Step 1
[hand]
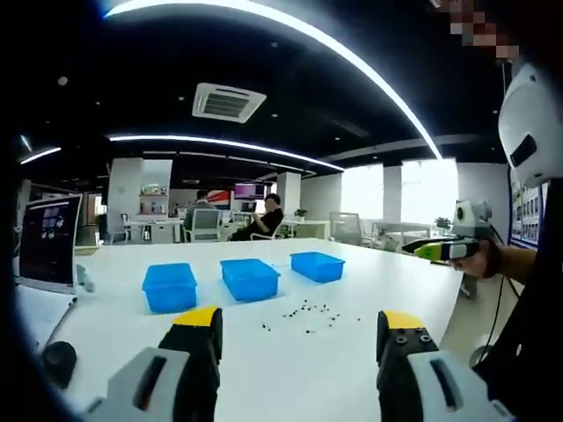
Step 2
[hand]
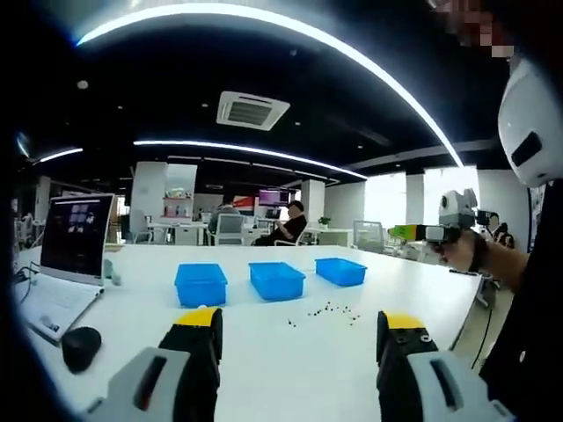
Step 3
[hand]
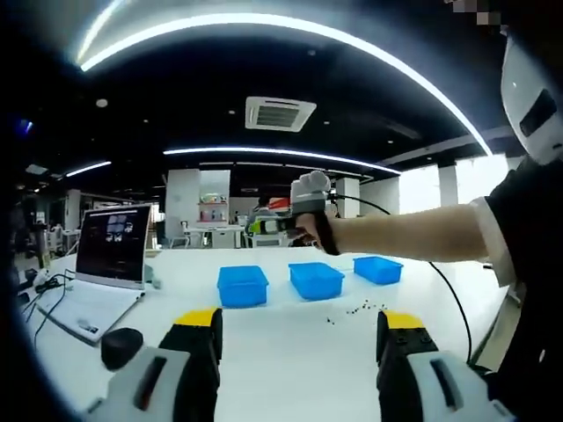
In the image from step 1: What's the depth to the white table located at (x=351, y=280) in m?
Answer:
approx. 0.54 meters
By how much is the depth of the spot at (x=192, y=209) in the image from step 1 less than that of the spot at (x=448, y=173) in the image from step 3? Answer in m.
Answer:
0.73 meters
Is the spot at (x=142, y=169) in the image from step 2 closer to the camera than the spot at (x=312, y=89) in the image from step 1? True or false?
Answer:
false
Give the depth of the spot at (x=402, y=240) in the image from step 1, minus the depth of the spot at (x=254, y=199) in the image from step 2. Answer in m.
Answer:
-2.88 meters
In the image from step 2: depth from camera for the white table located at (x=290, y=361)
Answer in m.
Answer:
approx. 0.21 meters
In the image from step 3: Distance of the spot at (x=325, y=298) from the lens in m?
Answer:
approx. 0.44 meters
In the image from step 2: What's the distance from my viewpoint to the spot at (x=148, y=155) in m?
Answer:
approx. 3.51 meters
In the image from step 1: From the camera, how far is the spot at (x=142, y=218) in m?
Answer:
approx. 2.88 meters
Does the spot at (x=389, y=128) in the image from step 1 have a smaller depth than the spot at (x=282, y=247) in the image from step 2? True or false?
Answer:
false
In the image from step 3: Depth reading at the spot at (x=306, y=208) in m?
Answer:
approx. 0.33 meters
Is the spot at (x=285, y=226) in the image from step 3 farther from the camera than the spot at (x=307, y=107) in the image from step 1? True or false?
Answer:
false
